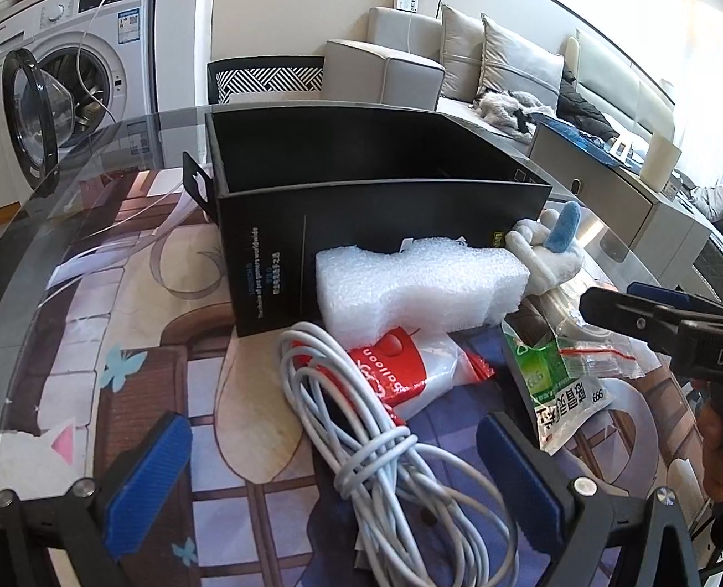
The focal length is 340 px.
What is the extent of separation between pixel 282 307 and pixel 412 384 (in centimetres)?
6.6

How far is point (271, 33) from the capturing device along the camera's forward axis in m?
1.148

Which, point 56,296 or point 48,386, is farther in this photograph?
point 56,296

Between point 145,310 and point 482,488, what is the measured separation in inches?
7.15

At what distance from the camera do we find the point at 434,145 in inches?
9.75

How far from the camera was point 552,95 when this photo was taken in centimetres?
117.4

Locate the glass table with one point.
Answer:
(61, 257)

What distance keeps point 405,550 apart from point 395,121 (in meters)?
0.251

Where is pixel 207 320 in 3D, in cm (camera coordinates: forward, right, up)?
(15.5, -7.6, -1.2)

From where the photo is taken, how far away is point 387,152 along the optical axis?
0.243m

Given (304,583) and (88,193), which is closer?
(304,583)

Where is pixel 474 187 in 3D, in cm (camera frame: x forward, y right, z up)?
(14.6, 5.3, 4.9)

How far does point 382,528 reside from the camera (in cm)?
8.3

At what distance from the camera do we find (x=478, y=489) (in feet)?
0.383

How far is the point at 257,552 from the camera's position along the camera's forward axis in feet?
0.286

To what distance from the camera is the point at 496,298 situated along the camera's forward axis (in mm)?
149

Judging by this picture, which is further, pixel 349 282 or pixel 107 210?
pixel 107 210

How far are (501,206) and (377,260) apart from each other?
0.264 ft
